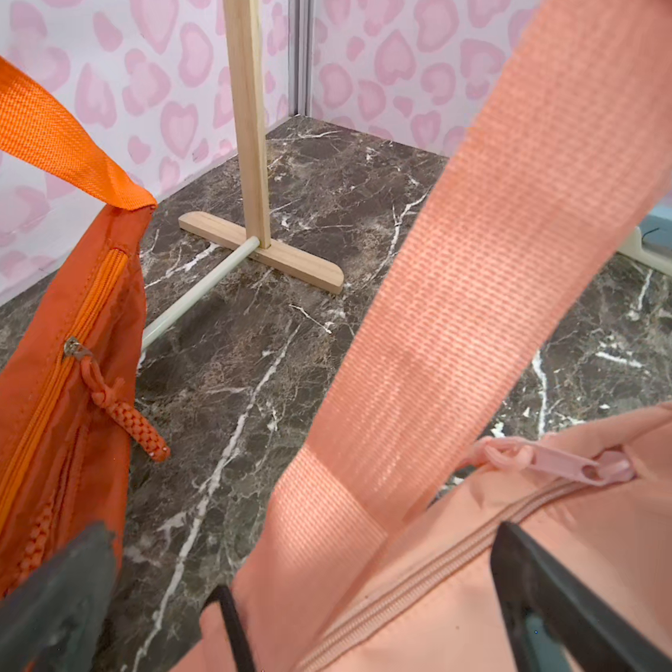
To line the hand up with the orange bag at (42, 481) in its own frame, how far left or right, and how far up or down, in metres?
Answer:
0.143 metres left, 0.088 metres down
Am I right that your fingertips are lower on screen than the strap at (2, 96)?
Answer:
yes
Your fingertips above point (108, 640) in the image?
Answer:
yes
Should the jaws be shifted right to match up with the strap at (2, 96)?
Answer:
no
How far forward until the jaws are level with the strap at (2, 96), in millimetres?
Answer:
152 millimetres
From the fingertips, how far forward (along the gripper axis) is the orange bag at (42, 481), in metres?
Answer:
0.096 metres
